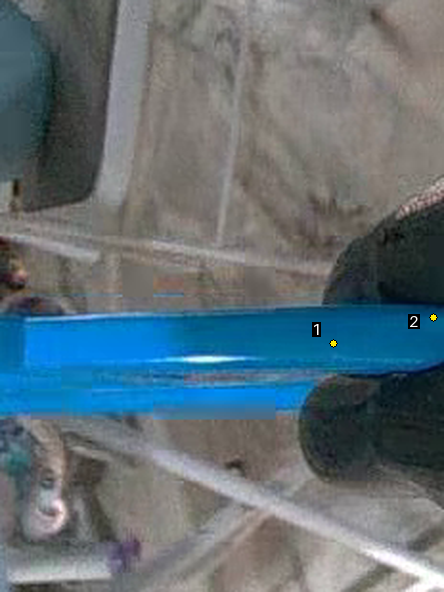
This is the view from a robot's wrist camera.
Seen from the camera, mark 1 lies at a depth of 70mm.
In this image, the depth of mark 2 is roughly 67mm.
